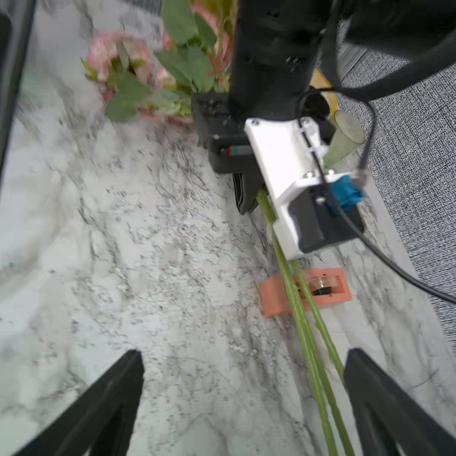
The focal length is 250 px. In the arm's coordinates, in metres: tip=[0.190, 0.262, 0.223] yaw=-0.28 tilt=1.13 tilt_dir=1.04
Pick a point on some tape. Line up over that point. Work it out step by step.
Tape: pixel (333, 293)
Where the gripper would land: (147, 392)
Offset right in the image ≈ 0.212 m
Offset up in the image ≈ 0.113 m
Image right, in the arm's axes = (cos(yaw), sin(yaw)) = (cos(-0.28), sin(-0.28)) = (0.961, -0.276)
Image up, in the arm's axes = (-sin(yaw), cos(yaw)) = (0.276, 0.961)
Move = offset right × image right + offset up × image up = 0.212 × (0.961, -0.276) + 0.113 × (0.276, 0.961) = (0.235, 0.050) m
Target = tip + move = (0.190, 0.262) + (0.235, 0.050) = (0.425, 0.312) m
Length of the move = √(0.235² + 0.050²) = 0.240 m
Lined up before the move (within 0.02 m)? 0.240 ≥ 0.02, so no
